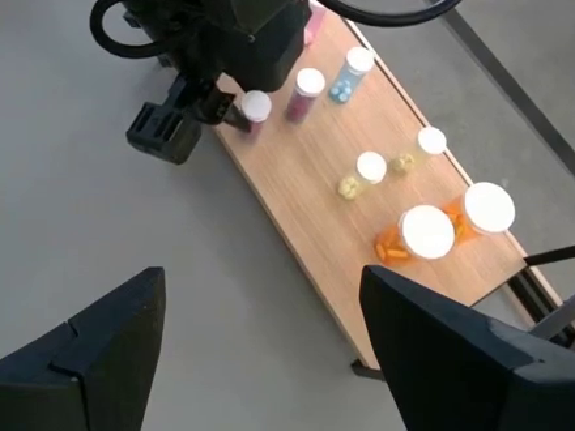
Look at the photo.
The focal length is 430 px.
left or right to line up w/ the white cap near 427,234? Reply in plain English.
To center on the white cap near 427,234, the arm must translate right.

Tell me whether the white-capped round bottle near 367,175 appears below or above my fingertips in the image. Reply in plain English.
In the image, the white-capped round bottle near 367,175 is above the fingertips.

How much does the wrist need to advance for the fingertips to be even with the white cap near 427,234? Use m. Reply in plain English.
Moving straight along its axis, the tool tip reaches the level of the white cap near 427,234 after 0.224 m.

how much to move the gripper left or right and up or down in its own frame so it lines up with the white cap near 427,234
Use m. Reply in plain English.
To line the gripper up with the white cap near 427,234 in its own frame, it should move 0.149 m right and 0.078 m down.

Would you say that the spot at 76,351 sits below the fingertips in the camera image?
Yes.

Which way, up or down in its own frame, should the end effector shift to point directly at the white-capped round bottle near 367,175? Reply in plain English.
In the gripper frame, pointing straight at the white-capped round bottle near 367,175 requires the gripper to move down.

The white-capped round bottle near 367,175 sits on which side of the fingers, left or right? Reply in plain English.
Aligning the TCP with the white-capped round bottle near 367,175 requires a shift to the right.

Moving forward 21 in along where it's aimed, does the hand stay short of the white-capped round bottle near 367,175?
no

